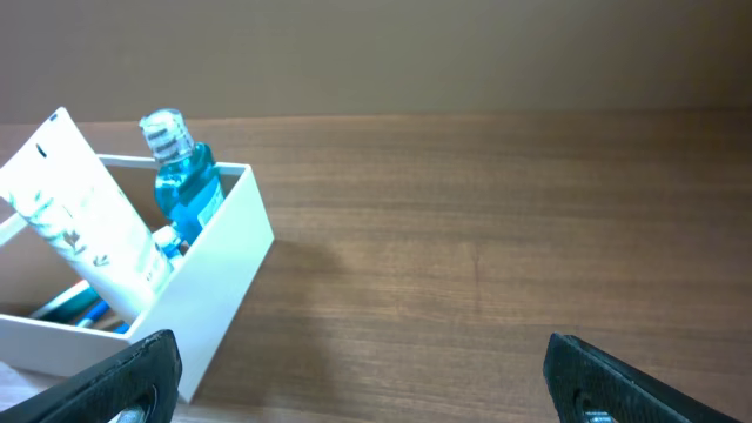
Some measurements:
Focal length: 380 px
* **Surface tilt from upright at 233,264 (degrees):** 2
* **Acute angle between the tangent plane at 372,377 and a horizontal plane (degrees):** 0
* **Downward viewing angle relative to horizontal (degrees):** 42
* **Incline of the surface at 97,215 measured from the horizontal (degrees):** 79
